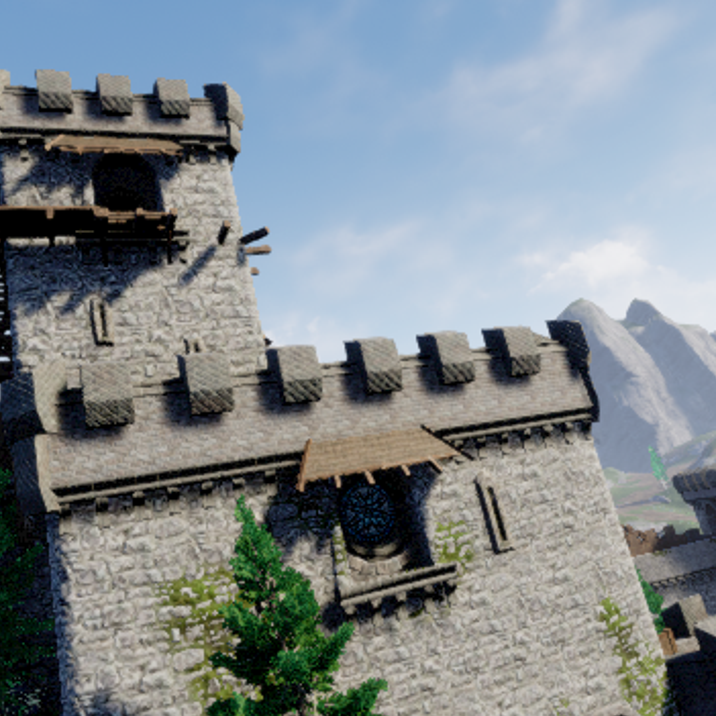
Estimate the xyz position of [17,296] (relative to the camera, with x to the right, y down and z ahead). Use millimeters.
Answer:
(-13267, -2359, 24555)

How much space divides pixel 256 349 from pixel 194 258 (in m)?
4.86

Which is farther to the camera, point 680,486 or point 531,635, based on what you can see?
point 680,486

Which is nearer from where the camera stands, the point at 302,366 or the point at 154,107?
the point at 302,366

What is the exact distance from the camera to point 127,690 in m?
17.0

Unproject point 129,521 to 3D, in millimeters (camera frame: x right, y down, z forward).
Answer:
(-6622, 4706, 18402)

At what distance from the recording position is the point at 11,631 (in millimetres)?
21577

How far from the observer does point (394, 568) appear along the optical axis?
70.2 ft

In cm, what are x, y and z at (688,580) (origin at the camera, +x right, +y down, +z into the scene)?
(3251, 2210, 6681)

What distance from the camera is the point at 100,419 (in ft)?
60.1

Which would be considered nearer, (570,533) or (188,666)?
(188,666)

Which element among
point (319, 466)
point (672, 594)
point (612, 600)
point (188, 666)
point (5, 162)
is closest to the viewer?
point (188, 666)

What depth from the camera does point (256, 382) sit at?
20.8m

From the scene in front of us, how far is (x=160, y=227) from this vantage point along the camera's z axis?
88.9 feet

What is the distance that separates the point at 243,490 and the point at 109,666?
592cm

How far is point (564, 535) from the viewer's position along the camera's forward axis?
2399cm

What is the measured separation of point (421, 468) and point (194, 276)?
12800 millimetres

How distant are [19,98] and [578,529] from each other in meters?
28.3

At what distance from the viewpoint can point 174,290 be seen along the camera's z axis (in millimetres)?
27142

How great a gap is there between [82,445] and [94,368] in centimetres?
225

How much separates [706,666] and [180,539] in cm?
1871

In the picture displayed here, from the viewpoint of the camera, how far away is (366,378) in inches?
871

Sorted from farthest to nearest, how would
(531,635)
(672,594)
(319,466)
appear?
(672,594)
(531,635)
(319,466)
